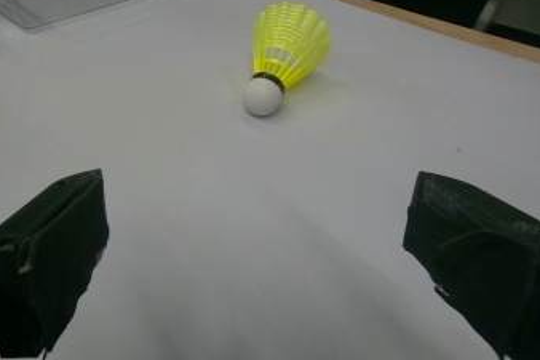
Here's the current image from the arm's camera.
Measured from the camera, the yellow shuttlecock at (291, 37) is 25 cm away.
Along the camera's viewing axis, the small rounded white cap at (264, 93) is 24 cm out.
